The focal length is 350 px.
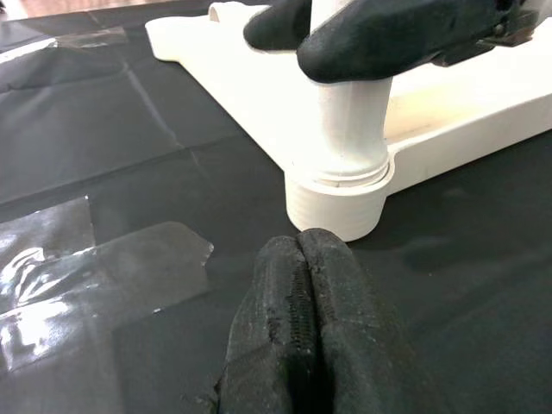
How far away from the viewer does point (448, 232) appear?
18.8cm

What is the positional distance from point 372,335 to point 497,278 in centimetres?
13.8

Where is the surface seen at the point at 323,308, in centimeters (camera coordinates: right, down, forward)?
(0.8, 1.9, 6.6)

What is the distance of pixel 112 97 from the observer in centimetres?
31.4

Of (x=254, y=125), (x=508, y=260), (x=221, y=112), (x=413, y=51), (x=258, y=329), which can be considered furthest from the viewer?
(x=221, y=112)

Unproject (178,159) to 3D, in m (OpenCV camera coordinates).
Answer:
(-0.070, -0.033, 0.241)

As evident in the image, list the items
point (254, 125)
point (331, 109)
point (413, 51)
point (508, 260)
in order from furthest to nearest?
1. point (254, 125)
2. point (508, 260)
3. point (331, 109)
4. point (413, 51)

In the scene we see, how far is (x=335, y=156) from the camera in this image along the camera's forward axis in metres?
0.154

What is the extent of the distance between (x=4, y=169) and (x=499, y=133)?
32.2 cm

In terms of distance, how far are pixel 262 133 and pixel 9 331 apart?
0.536 feet

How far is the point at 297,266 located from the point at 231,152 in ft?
0.599

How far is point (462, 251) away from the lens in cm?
17.9

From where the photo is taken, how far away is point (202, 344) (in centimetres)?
14.4

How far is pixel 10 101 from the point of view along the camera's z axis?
0.310 metres

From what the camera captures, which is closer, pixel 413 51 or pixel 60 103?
pixel 413 51

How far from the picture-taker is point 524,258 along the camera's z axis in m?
0.175

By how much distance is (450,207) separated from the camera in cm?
20.1

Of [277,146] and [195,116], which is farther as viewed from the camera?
[195,116]

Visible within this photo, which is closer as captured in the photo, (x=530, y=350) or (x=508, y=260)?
(x=530, y=350)

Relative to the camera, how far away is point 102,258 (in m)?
0.177

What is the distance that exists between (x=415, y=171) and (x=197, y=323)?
14.0 centimetres

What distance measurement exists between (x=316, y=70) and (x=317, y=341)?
0.083 metres

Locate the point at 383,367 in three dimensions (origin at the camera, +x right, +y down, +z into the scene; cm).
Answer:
(1.6, 2.5, 5.6)
